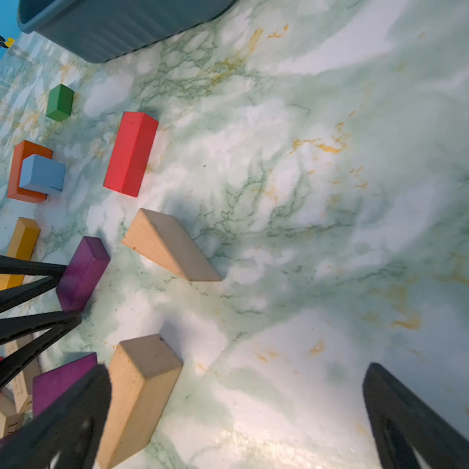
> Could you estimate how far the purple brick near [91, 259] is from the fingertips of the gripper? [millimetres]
162 millimetres
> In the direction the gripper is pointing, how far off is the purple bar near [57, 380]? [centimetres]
7.0 centimetres
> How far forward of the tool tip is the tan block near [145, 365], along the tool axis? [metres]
0.035 metres
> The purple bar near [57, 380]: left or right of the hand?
left
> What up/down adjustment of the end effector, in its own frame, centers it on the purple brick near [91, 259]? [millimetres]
down 26 millimetres
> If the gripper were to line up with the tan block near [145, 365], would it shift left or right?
left
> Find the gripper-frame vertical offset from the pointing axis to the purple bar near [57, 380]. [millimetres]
down 102 millimetres
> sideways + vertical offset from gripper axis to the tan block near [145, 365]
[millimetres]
left 47 millimetres and down 39 millimetres
